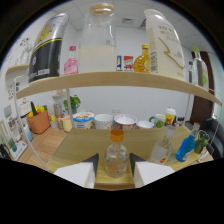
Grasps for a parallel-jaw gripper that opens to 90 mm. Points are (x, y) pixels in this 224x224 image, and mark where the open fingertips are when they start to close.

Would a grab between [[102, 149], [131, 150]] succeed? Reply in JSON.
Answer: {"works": true}

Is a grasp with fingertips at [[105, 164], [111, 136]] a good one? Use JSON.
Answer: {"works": true}

